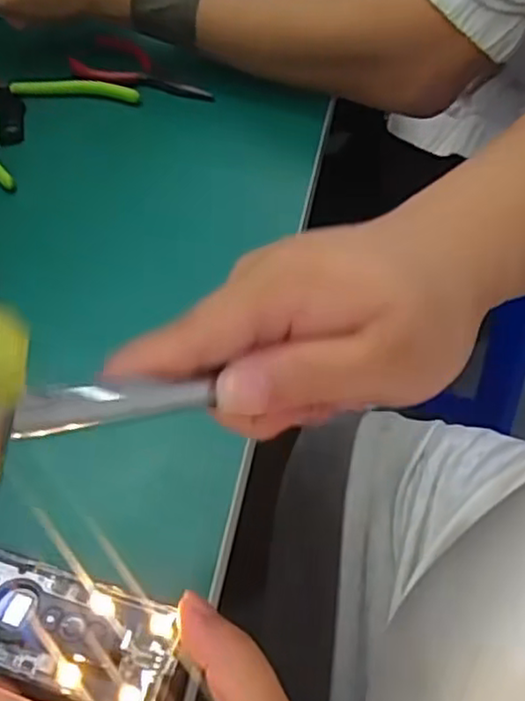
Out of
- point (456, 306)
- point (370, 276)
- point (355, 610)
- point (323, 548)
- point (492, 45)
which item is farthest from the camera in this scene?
point (323, 548)

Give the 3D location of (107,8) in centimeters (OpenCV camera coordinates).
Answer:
(-12.0, -26.5, 52.7)

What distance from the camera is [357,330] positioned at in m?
0.231

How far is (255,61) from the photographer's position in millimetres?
503

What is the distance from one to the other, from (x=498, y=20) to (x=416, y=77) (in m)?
0.060

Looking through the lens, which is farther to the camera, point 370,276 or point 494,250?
point 494,250

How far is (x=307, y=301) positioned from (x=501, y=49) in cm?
33.0

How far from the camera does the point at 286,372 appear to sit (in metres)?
0.231

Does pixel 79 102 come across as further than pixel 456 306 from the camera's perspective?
Yes

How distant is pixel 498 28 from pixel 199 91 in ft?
0.708

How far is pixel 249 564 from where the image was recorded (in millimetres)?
600

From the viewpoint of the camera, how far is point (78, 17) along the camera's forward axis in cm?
53.3

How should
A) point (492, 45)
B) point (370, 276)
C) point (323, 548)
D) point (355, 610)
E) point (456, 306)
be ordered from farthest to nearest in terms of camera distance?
point (323, 548) > point (355, 610) > point (492, 45) > point (456, 306) > point (370, 276)

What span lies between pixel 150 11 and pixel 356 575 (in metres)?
0.454

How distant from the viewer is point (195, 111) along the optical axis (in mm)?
527

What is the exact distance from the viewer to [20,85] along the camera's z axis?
532 millimetres

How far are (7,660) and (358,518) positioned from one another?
1.141ft

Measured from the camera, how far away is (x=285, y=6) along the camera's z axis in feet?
1.521

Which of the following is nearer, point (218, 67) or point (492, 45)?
point (492, 45)

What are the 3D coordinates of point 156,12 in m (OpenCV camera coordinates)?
(-0.079, -0.249, 0.504)

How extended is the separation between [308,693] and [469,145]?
0.504m

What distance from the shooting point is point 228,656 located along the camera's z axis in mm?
254

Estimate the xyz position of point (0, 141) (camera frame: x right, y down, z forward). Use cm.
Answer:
(-19.5, -15.5, 50.2)
